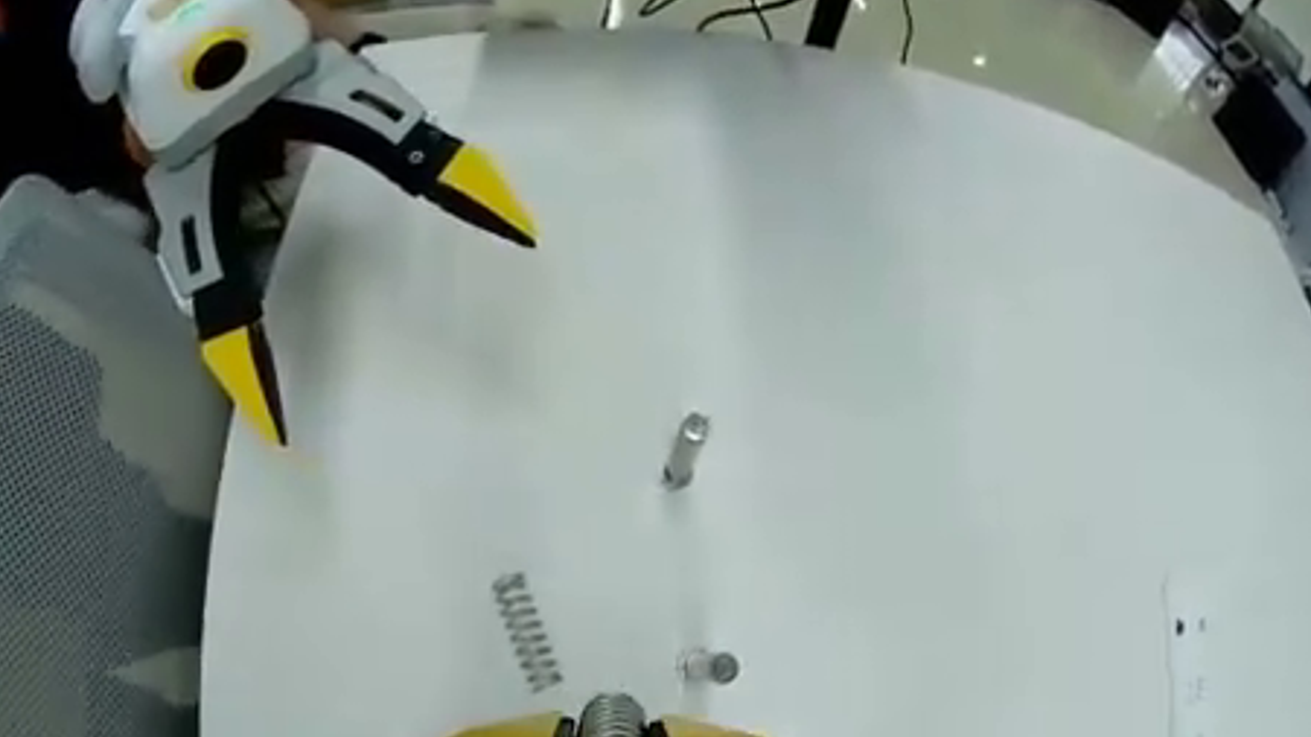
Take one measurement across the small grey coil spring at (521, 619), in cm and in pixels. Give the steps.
Real size: about 5.3 cm
Edges: (504, 575), (547, 687)
Size in the image = sqrt((547 - 504)^2 + (687 - 575)^2) = 120 px
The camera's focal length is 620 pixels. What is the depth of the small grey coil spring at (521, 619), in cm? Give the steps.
Depth = focal length * real size / size in the image = 620 * 5.3 / 120 = 27.4 cm
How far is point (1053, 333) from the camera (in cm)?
32.7
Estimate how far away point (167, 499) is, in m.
0.274
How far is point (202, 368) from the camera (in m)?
0.292
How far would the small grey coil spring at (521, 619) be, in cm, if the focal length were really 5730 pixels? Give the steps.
Depth = focal length * real size / size in the image = 5730 * 5.3 / 120 = 253.1 cm
